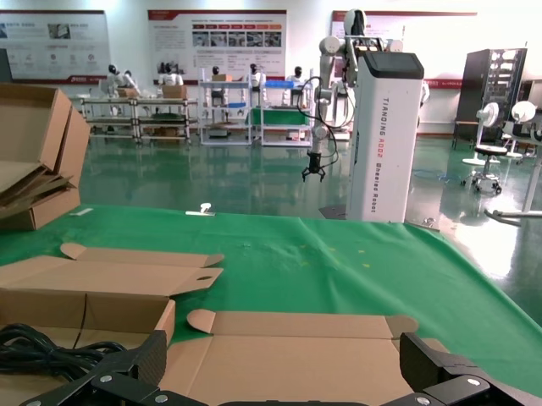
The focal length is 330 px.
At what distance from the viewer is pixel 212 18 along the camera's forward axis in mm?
5566

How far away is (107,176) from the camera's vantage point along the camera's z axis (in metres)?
3.90

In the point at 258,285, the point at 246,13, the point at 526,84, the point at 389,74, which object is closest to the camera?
the point at 258,285

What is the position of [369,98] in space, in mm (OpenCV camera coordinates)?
(449, -493, 1532)

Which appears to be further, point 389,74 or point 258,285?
point 389,74

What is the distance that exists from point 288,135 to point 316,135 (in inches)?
149.43

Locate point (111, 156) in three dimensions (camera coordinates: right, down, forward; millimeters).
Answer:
(-2387, -721, 4881)

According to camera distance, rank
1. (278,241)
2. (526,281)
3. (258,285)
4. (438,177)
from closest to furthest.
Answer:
(258,285) < (278,241) < (526,281) < (438,177)

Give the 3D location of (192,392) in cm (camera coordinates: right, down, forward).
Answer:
(-8.1, 19.0, 33.2)

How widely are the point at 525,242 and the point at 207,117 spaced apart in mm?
4898

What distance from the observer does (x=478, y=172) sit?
12.944ft

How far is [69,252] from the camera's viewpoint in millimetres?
612

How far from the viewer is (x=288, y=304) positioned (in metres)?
0.49

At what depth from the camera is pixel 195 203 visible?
3.13m

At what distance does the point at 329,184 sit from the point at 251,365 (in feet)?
11.51

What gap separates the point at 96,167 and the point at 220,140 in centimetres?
213.7

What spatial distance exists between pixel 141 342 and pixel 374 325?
307 mm

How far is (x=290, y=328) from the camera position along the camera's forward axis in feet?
1.45

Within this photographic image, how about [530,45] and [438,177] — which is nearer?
[438,177]

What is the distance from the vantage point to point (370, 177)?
5.303 ft

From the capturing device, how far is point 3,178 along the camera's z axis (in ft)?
1.93

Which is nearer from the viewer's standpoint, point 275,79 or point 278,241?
point 278,241

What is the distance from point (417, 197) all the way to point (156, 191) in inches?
105.98
